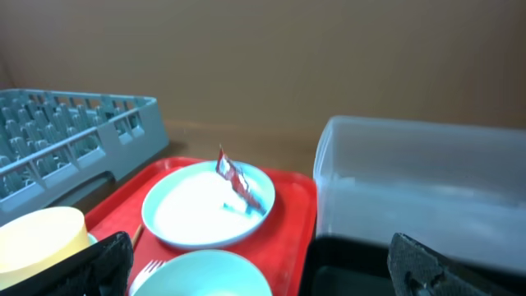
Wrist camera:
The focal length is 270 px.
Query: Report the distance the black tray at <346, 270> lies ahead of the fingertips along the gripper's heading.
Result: 13.3 cm
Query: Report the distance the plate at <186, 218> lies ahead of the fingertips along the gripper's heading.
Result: 21.8 cm
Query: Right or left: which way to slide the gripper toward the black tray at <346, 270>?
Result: right
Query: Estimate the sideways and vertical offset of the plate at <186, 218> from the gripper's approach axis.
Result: 10.2 cm left, then 16.8 cm down
